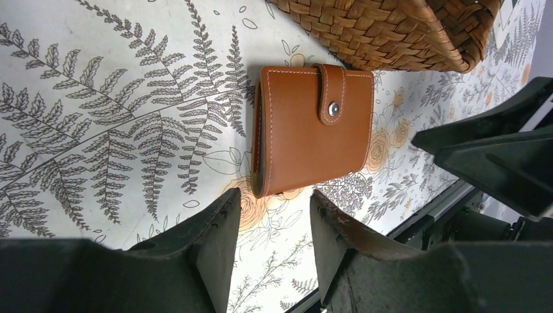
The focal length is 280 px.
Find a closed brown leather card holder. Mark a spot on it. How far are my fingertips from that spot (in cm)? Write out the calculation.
Where the fingertips would meet: pixel (273, 194), depth ~ 14.9 cm
Closed brown leather card holder: pixel (316, 127), depth ~ 18.3 cm
Forward = object depth - fingertip depth = 18.3 - 14.9 = 3.4 cm
Right of the fingertips ~ 2.7 cm
Down from the fingertips ~ -4.0 cm
Distance = sqrt(forward**2 + right**2 + down**2) = sqrt(3.4**2 + 2.7**2 + (-4.0)**2) = 5.9 cm
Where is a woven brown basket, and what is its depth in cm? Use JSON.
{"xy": [391, 32], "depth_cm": 14.3}
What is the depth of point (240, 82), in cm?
16.0
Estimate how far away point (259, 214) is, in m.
0.192
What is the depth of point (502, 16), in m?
0.376
